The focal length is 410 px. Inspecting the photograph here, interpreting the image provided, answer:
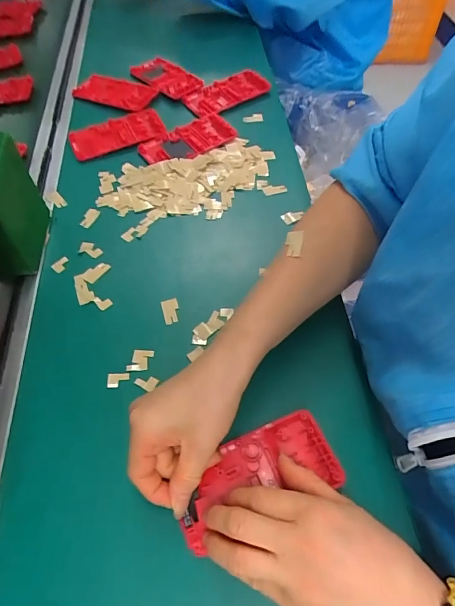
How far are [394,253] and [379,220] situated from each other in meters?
0.066

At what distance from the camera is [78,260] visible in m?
0.438

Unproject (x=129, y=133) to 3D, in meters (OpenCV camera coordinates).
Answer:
(-0.131, -0.226, 0.544)

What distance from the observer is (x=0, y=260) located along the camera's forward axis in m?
0.396

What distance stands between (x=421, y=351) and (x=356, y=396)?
124mm

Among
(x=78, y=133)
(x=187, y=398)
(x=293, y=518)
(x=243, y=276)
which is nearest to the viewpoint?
(x=293, y=518)

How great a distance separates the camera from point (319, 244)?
0.332 metres

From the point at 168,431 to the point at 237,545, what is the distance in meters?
0.081

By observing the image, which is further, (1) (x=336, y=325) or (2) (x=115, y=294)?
(2) (x=115, y=294)

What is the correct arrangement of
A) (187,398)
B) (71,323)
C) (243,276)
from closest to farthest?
(187,398), (71,323), (243,276)

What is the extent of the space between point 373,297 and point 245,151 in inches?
11.74

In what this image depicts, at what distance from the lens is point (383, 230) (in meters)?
0.337

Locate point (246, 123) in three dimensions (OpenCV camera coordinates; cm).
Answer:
(2.6, -24.6, 55.8)

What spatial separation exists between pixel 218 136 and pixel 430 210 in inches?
14.06

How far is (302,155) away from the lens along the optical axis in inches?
34.63

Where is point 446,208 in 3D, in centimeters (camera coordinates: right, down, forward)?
(13.0, -5.6, 24.3)

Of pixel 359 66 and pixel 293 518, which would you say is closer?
pixel 293 518

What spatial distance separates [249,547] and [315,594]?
4.3 centimetres

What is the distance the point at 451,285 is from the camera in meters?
0.239

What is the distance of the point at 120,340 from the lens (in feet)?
1.413

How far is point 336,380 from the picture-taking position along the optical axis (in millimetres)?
375

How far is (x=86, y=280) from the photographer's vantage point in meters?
0.420

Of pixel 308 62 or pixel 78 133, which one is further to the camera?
pixel 308 62
